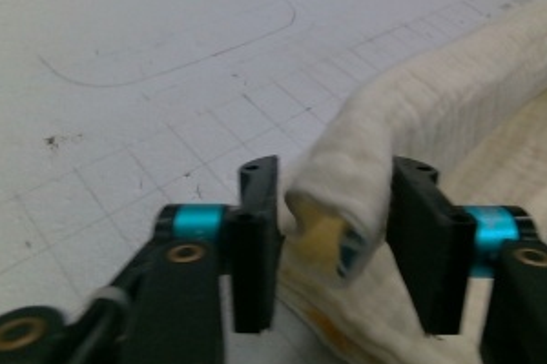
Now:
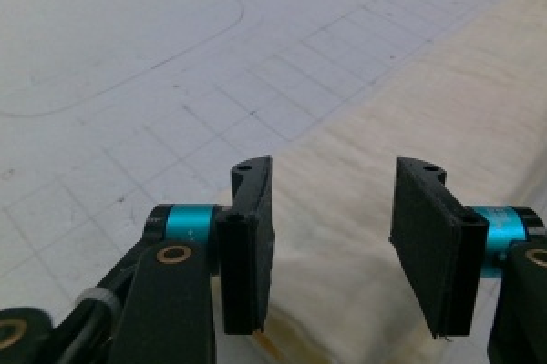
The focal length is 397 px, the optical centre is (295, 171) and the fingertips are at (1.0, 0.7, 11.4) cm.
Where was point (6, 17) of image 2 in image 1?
out of view
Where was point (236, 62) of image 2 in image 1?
[290, 61]
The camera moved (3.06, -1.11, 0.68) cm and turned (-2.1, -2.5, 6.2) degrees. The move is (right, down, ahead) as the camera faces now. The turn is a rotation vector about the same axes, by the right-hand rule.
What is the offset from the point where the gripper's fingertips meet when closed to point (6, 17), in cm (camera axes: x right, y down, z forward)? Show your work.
Match in image 1: out of view, so can't triangulate
Estimated depth ≈ 21.2 cm
Right of the camera ≈ -15.6 cm
Down from the camera ≈ -8.3 cm
Offset = (right, down, depth) − fingertips = (-15.6, -8.3, 21.2) − (1.0, 0.7, 11.4) = (-16.6, -9.0, 9.8) cm
Between the fingers? no
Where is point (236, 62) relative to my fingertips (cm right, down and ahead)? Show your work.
Match in image 1: (290, 61)
Lens distortion: small
Corrected for the turn = (290, 61) rotated by (2.1, 2.5, -6.2) degrees = (295, 45)
Parallax in x = 295 − 236 = 59 px
Pixels from centre = 295 − 295 = 0 px
Depth = (focal length × move right − pixels from centre × move ahead) ÷ parallax = (397 × 3.06 − 0 × 0.68) ÷ 59 = (1214.82 − 0) ÷ 59 = 1214.82 ÷ 59 = 20.6 cm
Right of the camera = (x − centre x) × depth ÷ focal length = (236 − 295) × 20.6 ÷ 397 = -3.1 cm
Down from the camera = (y − centre y) × depth ÷ focal length = (62 − 171) × 20.6 ÷ 397 = -5.7 cm
Offset = (right, down, depth) − fingertips = (-3.1, -5.7, 20.6) − (1.0, 0.7, 11.4) = (-4.1, -6.4, 9.2) cm
Between the fingers? no
